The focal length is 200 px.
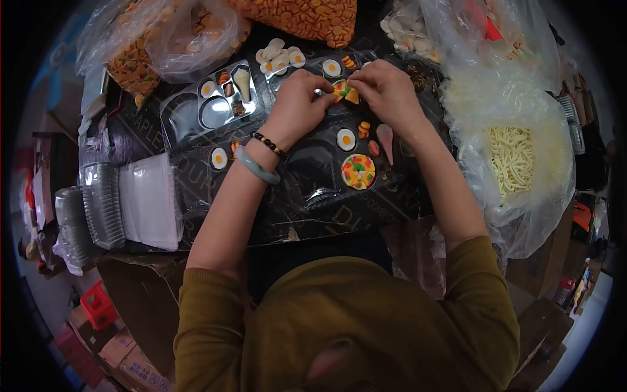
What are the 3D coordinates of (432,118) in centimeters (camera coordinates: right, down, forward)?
(22.2, -15.6, 32.0)

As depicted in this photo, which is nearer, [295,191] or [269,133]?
[269,133]

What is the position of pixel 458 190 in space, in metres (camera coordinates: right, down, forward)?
(0.199, -0.012, 0.232)

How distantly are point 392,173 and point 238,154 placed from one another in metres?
0.245

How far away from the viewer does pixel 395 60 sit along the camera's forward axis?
302 mm

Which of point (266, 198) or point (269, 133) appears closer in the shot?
point (269, 133)

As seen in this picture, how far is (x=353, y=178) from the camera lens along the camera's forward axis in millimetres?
313

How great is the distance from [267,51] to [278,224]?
0.310 m

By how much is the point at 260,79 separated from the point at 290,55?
0.070 metres

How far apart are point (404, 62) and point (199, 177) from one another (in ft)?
1.486

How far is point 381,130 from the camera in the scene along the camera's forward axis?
305 mm

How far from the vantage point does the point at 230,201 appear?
0.708 feet

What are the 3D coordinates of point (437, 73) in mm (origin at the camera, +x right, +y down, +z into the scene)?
(245, -257, 295)

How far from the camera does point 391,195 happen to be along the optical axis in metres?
0.338

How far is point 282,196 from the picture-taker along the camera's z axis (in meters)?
0.330

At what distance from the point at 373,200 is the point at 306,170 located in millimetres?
125

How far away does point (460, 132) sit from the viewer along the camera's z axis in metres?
0.297

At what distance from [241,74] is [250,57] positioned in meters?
0.053

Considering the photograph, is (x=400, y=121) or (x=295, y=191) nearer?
(x=400, y=121)

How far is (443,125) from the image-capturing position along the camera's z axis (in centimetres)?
32.2

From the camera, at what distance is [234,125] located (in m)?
0.307
